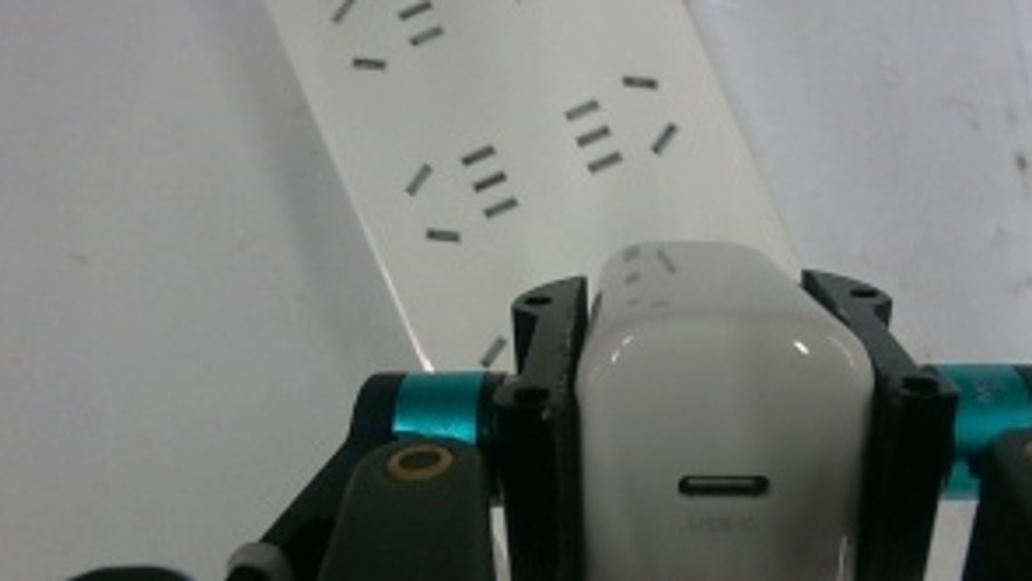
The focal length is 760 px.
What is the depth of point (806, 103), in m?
0.20
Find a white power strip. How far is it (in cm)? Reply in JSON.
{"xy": [512, 89], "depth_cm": 16.9}
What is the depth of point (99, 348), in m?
0.20
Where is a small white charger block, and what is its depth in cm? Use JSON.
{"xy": [722, 372], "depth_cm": 6.3}
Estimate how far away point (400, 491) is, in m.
0.06
